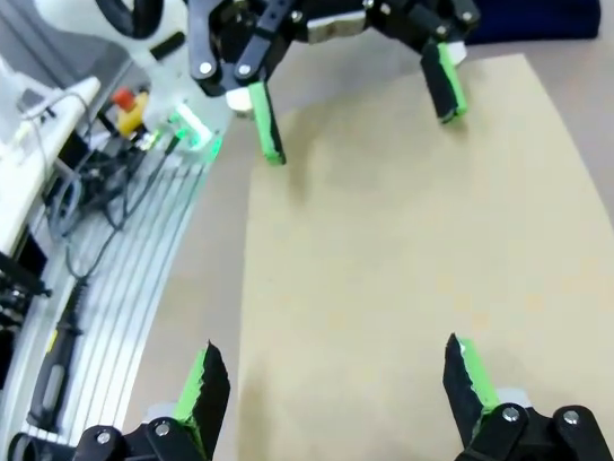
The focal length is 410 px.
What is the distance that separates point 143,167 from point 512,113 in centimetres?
63.7

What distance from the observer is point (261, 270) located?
210 mm

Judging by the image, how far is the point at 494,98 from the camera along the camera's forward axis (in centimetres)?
20.5

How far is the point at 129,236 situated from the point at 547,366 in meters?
0.634

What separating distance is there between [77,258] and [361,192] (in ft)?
2.075

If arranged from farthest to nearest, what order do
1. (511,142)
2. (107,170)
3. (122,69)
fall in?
(122,69) > (107,170) > (511,142)

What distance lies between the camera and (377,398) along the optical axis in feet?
0.454

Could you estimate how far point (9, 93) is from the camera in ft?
2.086

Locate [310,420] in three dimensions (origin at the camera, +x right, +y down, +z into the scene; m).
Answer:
(0.001, 0.078, 0.158)

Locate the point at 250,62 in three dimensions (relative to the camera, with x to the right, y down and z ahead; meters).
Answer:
(-0.027, -0.078, 0.181)

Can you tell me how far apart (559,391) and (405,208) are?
4.34 inches

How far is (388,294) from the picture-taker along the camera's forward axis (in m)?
0.175

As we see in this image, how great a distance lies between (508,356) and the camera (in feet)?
0.416

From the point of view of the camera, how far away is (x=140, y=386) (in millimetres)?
304

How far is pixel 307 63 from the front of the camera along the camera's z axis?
448 millimetres

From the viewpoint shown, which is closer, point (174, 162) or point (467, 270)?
point (467, 270)

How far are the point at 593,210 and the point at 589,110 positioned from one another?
20.3 cm

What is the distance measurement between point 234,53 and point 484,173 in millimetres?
135

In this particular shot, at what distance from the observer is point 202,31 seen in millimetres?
179

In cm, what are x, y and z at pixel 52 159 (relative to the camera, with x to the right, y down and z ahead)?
(-51.5, -14.1, 71.3)

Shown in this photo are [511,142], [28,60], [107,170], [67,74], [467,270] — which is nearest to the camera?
[467,270]

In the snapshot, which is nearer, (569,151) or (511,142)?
(569,151)

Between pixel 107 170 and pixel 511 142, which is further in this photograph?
pixel 107 170
